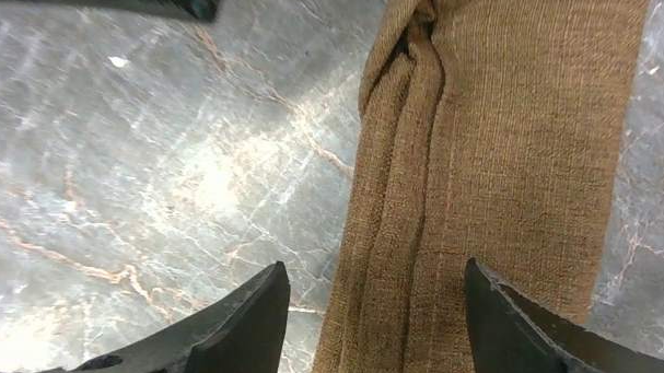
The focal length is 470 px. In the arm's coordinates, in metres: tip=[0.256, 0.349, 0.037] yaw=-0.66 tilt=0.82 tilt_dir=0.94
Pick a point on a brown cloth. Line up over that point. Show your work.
Brown cloth: pixel (500, 71)
Where the gripper would land: (376, 271)
Gap right in the picture ≈ 0.040 m
Gap up in the picture ≈ 0.064 m
Picture right, in the arm's axes = (cos(yaw), sin(yaw)) = (cos(-0.66), sin(-0.66)) = (0.790, -0.613)
Picture up, in the arm's axes = (-sin(yaw), cos(yaw)) = (0.613, 0.790)
Move = gap right × picture right + gap up × picture up = 0.040 × (0.790, -0.613) + 0.064 × (0.613, 0.790) = (0.071, 0.026) m
New position = tip + move = (0.256, 0.349) + (0.071, 0.026) = (0.327, 0.375) m
Distance to move = √(0.071² + 0.026²) = 0.076 m
Lined up to begin with (within 0.02 m)? 0.076 ≥ 0.02, so no
